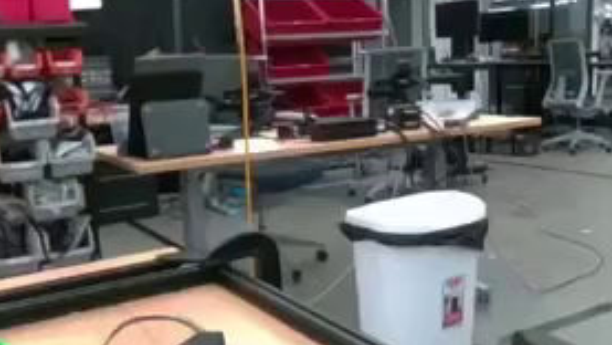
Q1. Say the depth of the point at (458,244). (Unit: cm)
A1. About 212.1 centimetres.

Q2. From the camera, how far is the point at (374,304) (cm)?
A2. About 213.9 centimetres.

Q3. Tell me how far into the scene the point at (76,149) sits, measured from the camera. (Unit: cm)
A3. About 228.9 centimetres.

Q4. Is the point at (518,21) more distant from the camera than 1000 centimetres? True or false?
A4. False.

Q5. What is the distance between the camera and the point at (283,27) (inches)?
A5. About 198.6 inches.

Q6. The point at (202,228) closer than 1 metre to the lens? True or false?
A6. False.

